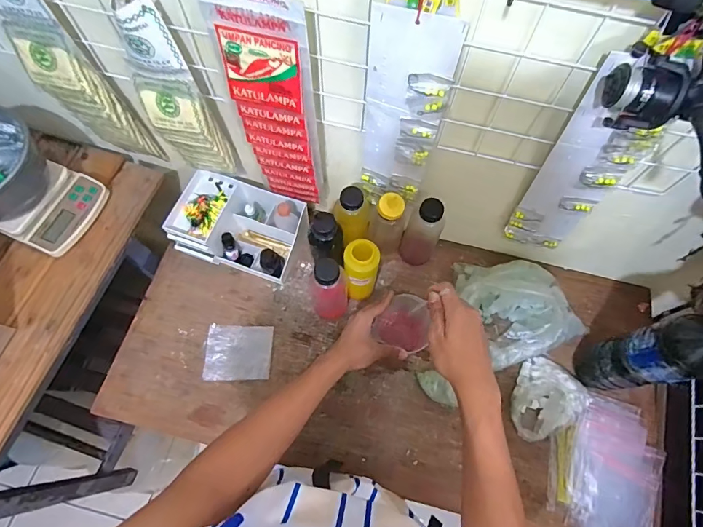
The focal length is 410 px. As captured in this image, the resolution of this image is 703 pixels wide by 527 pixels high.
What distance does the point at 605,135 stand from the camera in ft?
1.56

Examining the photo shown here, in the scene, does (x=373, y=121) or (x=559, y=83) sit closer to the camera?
(x=559, y=83)

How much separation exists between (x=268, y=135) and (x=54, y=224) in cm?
44.1

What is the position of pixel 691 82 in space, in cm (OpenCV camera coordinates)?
(31.8, -16.9, 37.3)

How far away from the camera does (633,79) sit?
37.5 cm

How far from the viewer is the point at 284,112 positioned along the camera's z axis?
0.55m

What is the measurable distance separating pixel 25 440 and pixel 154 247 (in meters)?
0.87

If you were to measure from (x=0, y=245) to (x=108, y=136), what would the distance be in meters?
0.28

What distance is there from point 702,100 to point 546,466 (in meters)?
0.60

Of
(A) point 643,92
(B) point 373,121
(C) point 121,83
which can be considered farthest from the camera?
(C) point 121,83

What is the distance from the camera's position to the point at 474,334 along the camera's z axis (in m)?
0.49

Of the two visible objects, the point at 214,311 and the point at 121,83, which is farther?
the point at 214,311

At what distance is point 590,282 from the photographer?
829 millimetres

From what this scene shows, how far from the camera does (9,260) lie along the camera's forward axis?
0.74 metres

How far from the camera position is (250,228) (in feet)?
2.79

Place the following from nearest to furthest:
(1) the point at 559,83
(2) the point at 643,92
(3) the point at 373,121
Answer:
(2) the point at 643,92, (1) the point at 559,83, (3) the point at 373,121

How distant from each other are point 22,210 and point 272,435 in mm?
614

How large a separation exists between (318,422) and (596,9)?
2.262 feet

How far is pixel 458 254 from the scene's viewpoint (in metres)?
0.84

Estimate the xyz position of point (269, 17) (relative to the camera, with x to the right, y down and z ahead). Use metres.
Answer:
(-0.088, -0.266, 0.443)

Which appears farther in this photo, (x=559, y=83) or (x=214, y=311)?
(x=214, y=311)

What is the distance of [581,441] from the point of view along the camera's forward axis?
702 mm

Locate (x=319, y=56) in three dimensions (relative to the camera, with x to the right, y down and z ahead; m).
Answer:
(-0.040, -0.259, 0.511)
